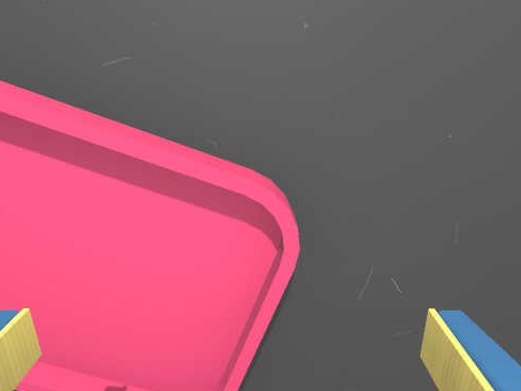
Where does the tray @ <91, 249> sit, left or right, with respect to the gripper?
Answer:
left
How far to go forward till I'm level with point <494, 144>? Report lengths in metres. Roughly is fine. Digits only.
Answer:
0.07
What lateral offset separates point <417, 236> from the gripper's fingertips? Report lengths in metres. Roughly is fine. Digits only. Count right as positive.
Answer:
0.08
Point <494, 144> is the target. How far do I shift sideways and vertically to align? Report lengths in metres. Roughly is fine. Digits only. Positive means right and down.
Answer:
[0.11, -0.04]
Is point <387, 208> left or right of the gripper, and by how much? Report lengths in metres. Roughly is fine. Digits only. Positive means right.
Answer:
0.06
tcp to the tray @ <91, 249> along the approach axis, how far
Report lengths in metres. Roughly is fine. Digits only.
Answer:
0.06
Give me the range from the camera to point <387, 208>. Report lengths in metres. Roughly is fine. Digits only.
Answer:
0.15
